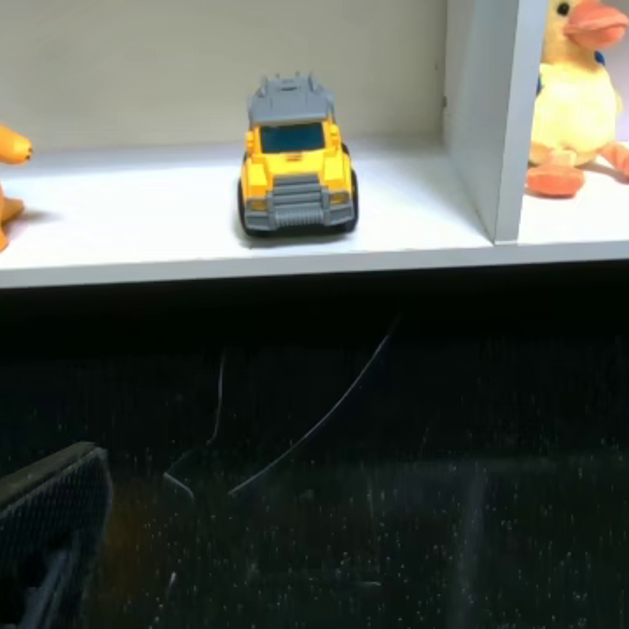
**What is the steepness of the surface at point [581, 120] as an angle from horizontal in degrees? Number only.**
75

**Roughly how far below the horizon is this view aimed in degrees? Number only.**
35

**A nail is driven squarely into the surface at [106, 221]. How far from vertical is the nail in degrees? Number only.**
0

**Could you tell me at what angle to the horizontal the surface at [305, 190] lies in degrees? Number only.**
76

